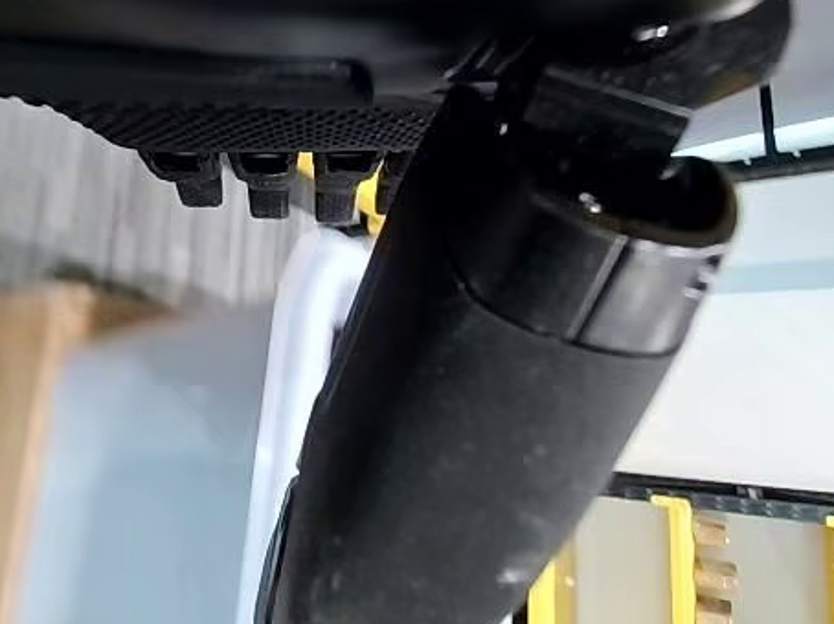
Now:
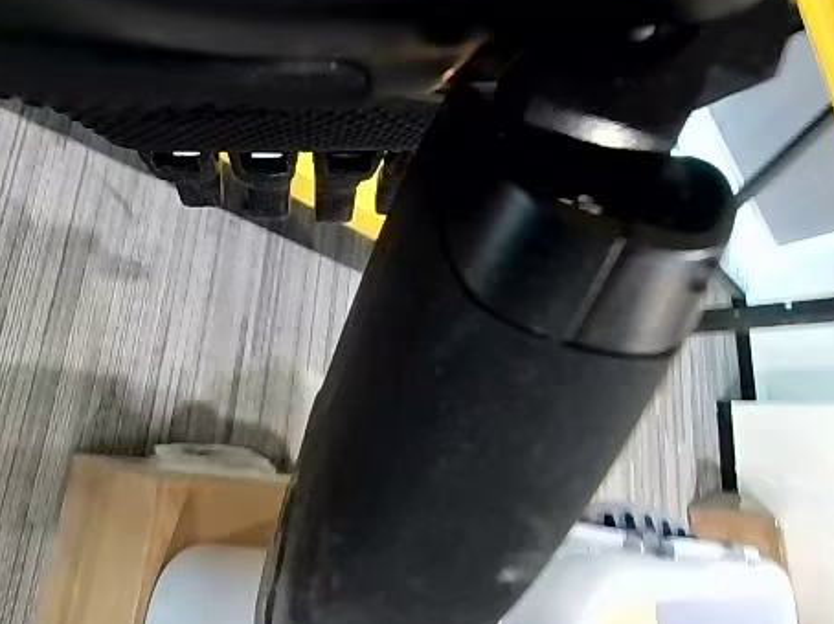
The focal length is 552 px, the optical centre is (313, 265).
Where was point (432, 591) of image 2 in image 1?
on the gripper
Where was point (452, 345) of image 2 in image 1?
on the gripper
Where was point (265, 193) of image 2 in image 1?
on the gripper
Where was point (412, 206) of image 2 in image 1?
on the gripper
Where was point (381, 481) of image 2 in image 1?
on the gripper
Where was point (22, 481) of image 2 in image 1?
out of view
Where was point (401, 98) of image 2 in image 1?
on the gripper
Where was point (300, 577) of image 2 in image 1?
on the gripper
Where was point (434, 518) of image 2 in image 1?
on the gripper
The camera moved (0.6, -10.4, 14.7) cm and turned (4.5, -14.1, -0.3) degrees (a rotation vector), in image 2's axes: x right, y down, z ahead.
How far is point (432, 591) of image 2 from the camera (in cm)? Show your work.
In image 1: it moves with the camera, so can't triangulate
Depth ~ 7.4 cm
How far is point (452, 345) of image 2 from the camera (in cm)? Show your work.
In image 1: it moves with the camera, so can't triangulate
Depth ~ 6.0 cm
